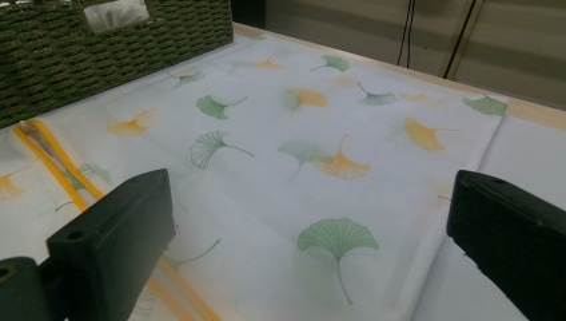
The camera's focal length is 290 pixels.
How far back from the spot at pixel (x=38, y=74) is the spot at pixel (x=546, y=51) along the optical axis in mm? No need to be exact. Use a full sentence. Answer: From the camera, the spot at pixel (x=546, y=51) is more distant than the spot at pixel (x=38, y=74) by 791 mm.
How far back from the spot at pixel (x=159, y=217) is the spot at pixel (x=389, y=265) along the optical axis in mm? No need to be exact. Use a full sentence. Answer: From the camera, the spot at pixel (x=389, y=265) is more distant than the spot at pixel (x=159, y=217) by 111 mm.
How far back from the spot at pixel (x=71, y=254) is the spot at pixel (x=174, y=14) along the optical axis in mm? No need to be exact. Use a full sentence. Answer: From the camera, the spot at pixel (x=174, y=14) is more distant than the spot at pixel (x=71, y=254) by 374 mm.
